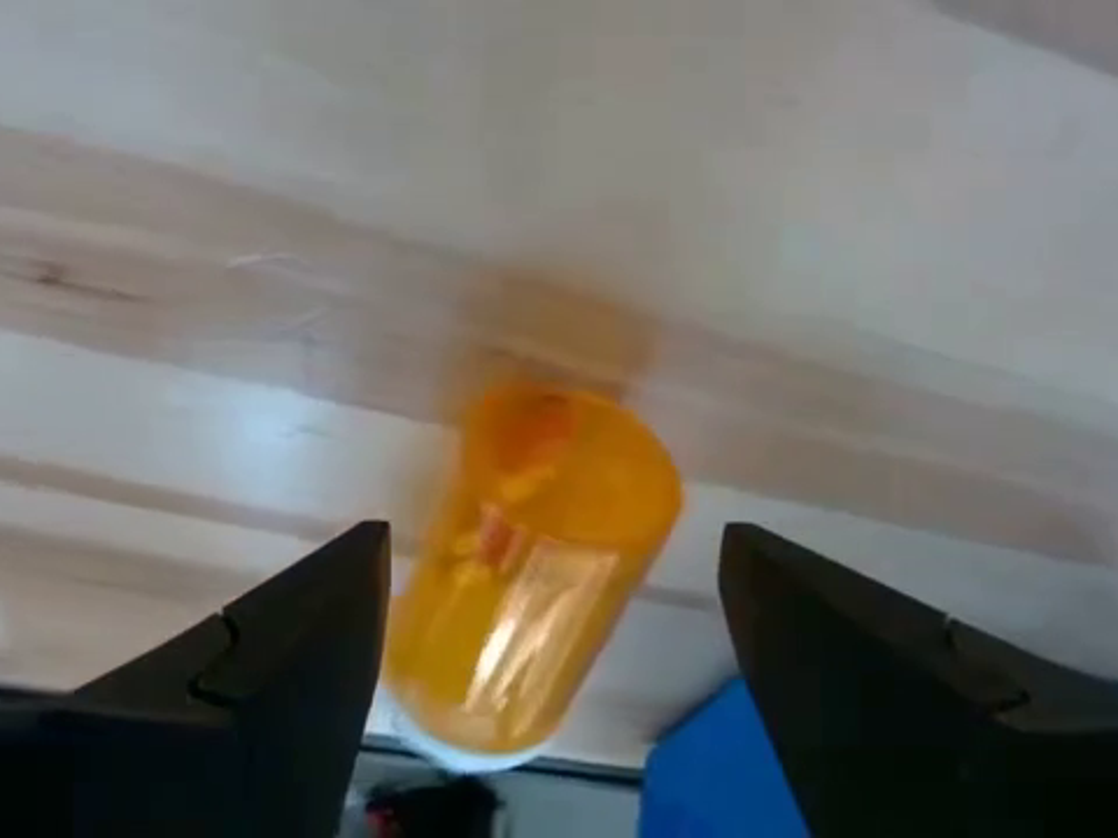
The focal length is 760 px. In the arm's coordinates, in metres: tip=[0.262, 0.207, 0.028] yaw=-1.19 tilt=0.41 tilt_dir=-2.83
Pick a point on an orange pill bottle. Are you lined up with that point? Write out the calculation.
Orange pill bottle: at (532, 571)
Where the gripper would land: (557, 480)
Gap right in the image ≈ -0.004 m
Gap up in the image ≈ -0.010 m
Image right, in the arm's axes = (cos(yaw), sin(yaw)) = (cos(-1.19), sin(-1.19)) = (0.372, -0.928)
Image up, in the arm's axes = (-sin(yaw), cos(yaw)) = (0.928, 0.372)
Move = gap right × image right + gap up × image up = -0.004 × (0.372, -0.928) + (-0.010) × (0.928, 0.372) = (-0.011, 0.000) m
New position = tip + move = (0.262, 0.207) + (-0.011, 0.000) = (0.251, 0.207) m
Length of the move = √((-0.011)² + 0.000²) = 0.011 m
Lined up (within 0.02 m)? 0.011 < 0.02, so yes
